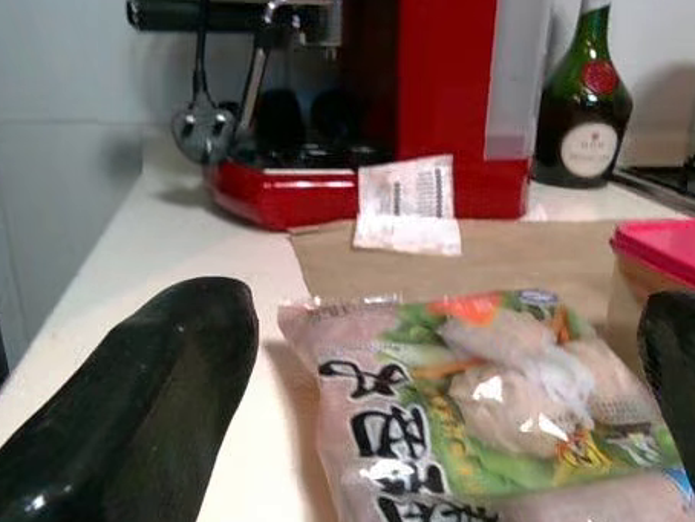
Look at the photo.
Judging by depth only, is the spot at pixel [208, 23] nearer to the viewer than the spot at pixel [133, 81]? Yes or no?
Yes.
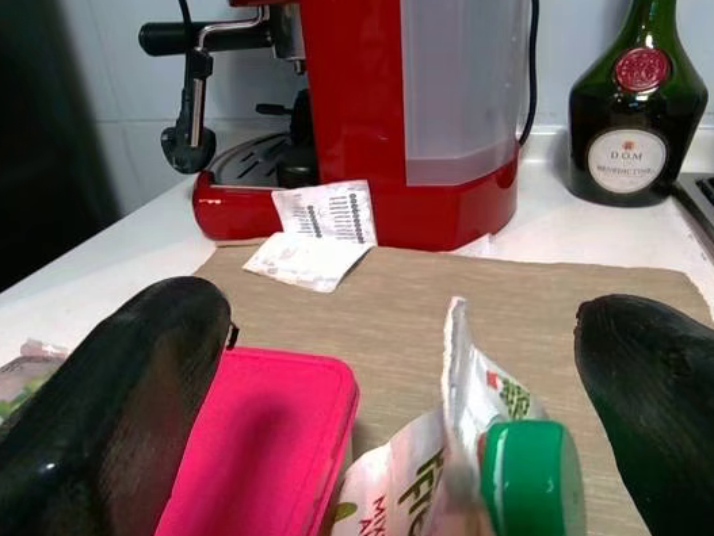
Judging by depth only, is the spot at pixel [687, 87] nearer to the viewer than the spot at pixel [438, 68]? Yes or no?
No.
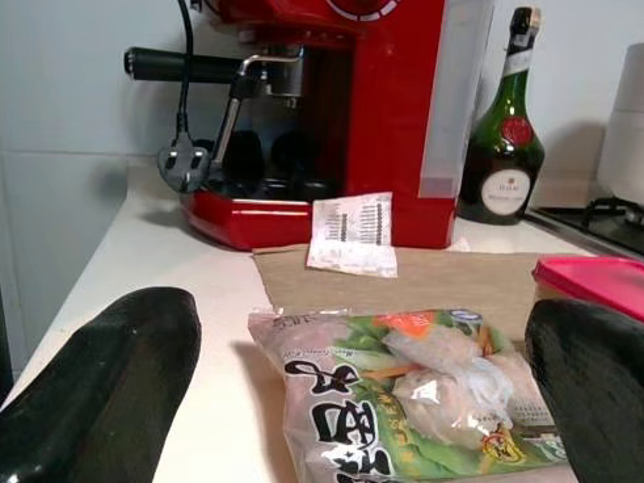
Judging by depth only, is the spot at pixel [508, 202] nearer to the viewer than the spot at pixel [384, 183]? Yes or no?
No.
